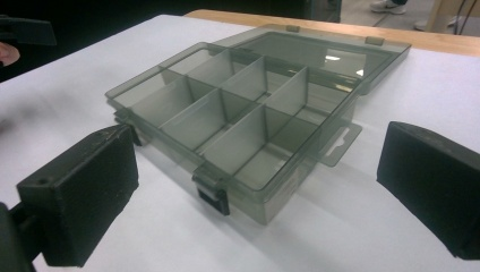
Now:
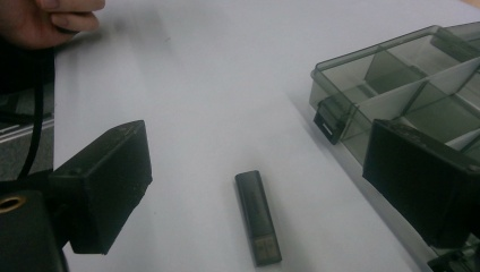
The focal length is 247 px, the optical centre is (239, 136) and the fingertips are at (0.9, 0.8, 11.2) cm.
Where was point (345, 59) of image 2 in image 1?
[133, 83]
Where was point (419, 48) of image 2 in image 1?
[199, 61]
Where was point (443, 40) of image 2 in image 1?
[217, 52]
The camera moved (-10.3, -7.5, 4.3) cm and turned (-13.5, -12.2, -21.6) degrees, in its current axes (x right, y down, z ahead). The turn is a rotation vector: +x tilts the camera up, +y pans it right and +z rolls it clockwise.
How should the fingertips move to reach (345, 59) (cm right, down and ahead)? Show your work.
Match in image 1: (133, 83)
Lens distortion: small
Without the rotation = (133, 83) rotated by (13.5, 12.2, 21.6) degrees = (221, -4)
Disparity in x = 221 - 345 = -124 px
Pixels from centre = 221 - 239 = -18 px
Depth = (focal length * move right - pixels from centre * move ahead) / disparity = (247 * (-10.3) - (-18) * 4.3) / (-124) = (-2544.1 - (-77.4)) / (-124) = -2466.7 / (-124) = 19.9 cm
Right of the camera = (x - centre x) * depth / focal length = (345 - 239) * 19.9 / 247 = 8.5 cm
Down from the camera = (y - centre y) * depth / focal length = (59 - 136) * 19.9 / 247 = -6.2 cm
From the fingertips = (right, down, depth) - fingertips = (8.5, -6.2, 19.9) - (0.9, 0.8, 11.2) = (7.6, -7.0, 8.7) cm
Between the fingers? no
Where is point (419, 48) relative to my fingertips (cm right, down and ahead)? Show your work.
Match in image 1: (199, 61)
Lens distortion: small
Without the rotation = (199, 61) rotated by (13.5, 12.2, 21.6) degrees = (295, -8)
Disparity in x = 295 - 419 = -124 px
Pixels from centre = 295 - 239 = 56 px
Depth = (focal length * move right - pixels from centre * move ahead) / disparity = (247 * (-10.3) - 56 * 4.3) / (-124) = (-2544.1 - 240.8) / (-124) = -2784.9 / (-124) = 22.5 cm
Right of the camera: about 16.7 cm
Down from the camera: about -8.1 cm
From the fingertips = (right, down, depth) - fingertips = (16.7, -8.1, 22.5) - (0.9, 0.8, 11.2) = (15.8, -8.9, 11.3) cm
Between the fingers? no
